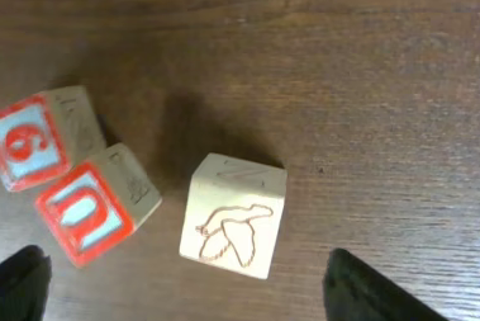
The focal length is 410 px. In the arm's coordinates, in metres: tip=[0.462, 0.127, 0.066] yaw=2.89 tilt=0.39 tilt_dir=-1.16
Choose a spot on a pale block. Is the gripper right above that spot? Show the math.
Pale block: pixel (233, 212)
Where the gripper would land: (214, 210)
Offset right in the picture ≈ 0.006 m
Offset up in the picture ≈ 0.000 m
Picture right, in the arm's axes = (cos(yaw), sin(yaw)) = (cos(2.89), sin(2.89)) = (-0.969, 0.249)
Picture up, in the arm's axes = (-sin(yaw), cos(yaw)) = (-0.249, -0.969)
Move = offset right · picture right + offset up · picture up = 0.006 · (-0.969, 0.249) + 0.000 · (-0.249, -0.969) = (-0.006, 0.001) m
New position = tip + move = (0.462, 0.127) + (-0.006, 0.001) = (0.456, 0.128) m
Distance to move = √((-0.006)² + 0.001²) = 0.006 m
Lined up (within 0.02 m)? 0.006 < 0.02, so yes
